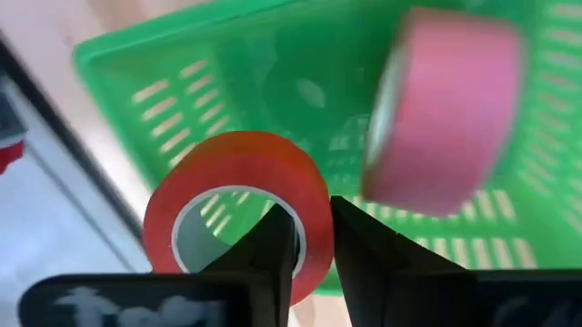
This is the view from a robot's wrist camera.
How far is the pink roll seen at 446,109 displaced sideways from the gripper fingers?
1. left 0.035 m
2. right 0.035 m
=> 2
